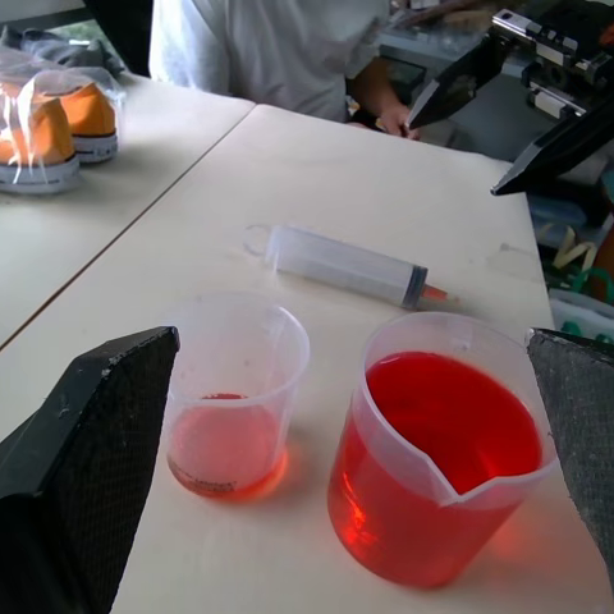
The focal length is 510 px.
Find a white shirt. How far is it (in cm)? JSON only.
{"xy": [285, 54], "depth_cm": 91.4}
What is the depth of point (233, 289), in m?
0.40
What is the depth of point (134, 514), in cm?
7.8
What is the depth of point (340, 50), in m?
0.95
